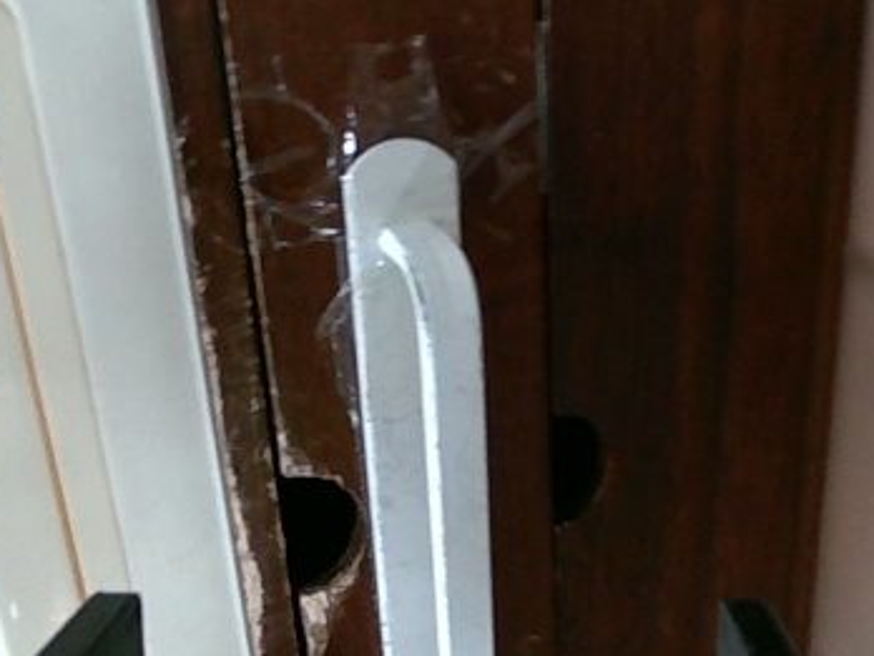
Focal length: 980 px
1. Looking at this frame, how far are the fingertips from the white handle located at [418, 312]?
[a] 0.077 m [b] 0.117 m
a
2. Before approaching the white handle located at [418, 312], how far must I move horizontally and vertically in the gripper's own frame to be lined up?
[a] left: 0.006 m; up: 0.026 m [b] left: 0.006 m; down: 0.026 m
a
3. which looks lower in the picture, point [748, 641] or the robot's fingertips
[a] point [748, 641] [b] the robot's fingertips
a
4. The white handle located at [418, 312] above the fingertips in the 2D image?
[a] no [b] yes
b
